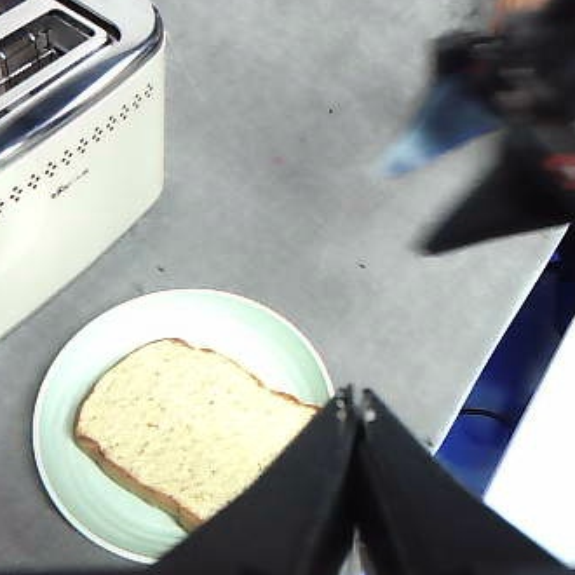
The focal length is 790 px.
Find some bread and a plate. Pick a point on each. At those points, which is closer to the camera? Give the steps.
Bread: at (176, 420), depth ≈ 53.1 cm
Plate: at (223, 323), depth ≈ 59.0 cm
Comparison: 53.1 < 59.0
Answer: bread
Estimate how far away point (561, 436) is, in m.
0.61
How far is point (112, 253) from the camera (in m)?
0.63
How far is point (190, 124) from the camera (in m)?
0.73
